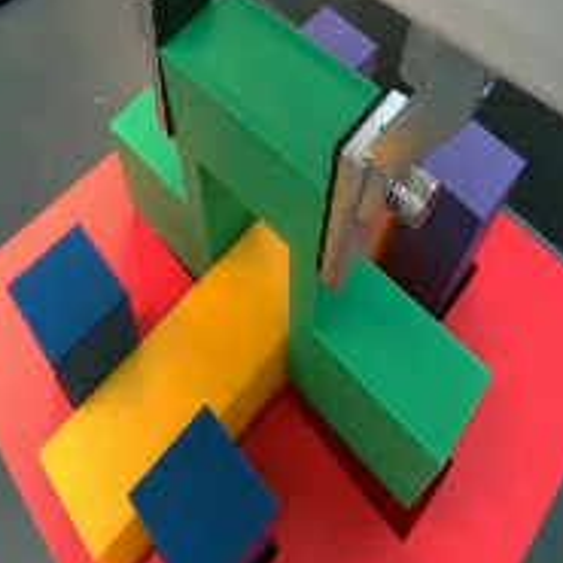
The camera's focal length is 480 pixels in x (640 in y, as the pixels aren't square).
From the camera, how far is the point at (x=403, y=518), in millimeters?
227 mm.

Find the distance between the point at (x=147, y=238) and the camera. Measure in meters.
0.227 m.

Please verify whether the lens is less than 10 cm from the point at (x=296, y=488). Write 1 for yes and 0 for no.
0

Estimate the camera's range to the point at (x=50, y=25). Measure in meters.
0.363 m.

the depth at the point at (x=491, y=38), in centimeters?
6.9 cm.

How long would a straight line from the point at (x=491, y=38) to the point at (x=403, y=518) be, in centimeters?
19.3 cm.

